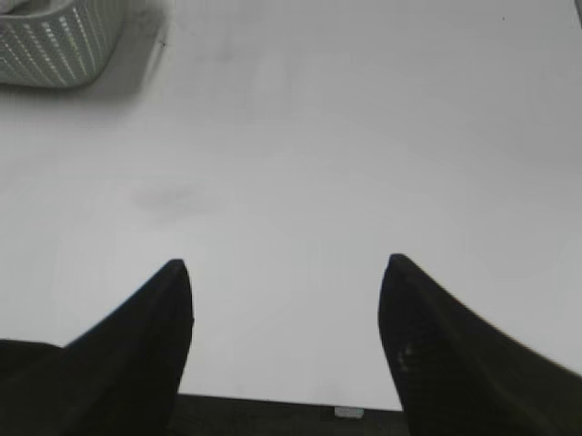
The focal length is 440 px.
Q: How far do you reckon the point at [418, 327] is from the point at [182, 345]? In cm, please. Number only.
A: 5.6
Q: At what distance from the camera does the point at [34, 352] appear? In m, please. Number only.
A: 0.307
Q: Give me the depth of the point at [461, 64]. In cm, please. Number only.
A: 41.2
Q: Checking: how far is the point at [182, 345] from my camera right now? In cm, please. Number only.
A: 10.8
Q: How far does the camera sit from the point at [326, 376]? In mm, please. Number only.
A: 297
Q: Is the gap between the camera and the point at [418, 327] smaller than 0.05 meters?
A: nope
